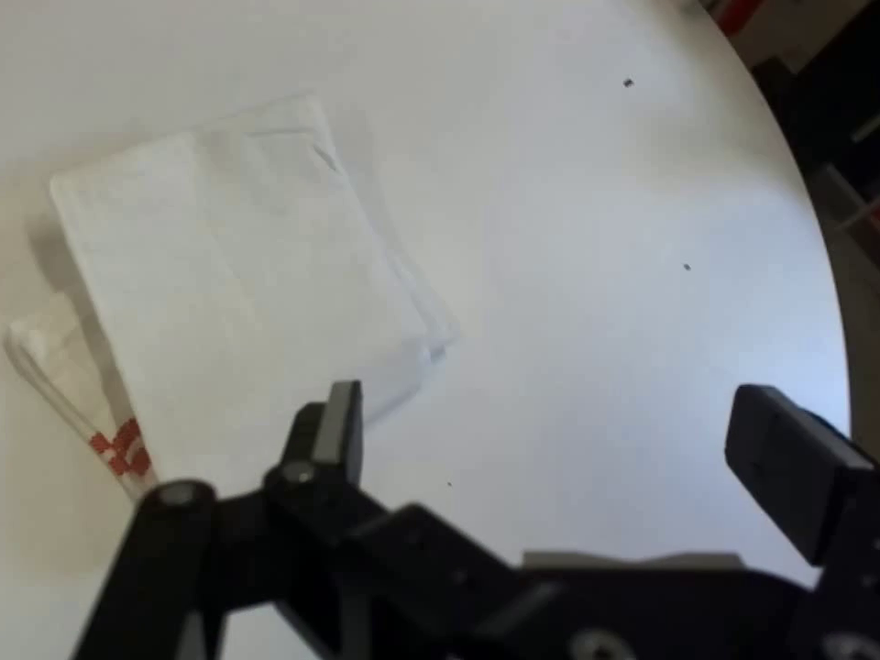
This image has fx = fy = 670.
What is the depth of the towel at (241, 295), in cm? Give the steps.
True size: about 16.4 cm
Edges: (113, 347), (394, 234)
Size in pixels = sqrt((394 - 113)^2 + (347 - 234)^2) = 303 px
Depth = focal length * true size / size in pixels = 670 * 16.4 / 303 = 36.3 cm
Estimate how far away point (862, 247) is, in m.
1.568
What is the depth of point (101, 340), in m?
0.339
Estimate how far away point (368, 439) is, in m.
0.346
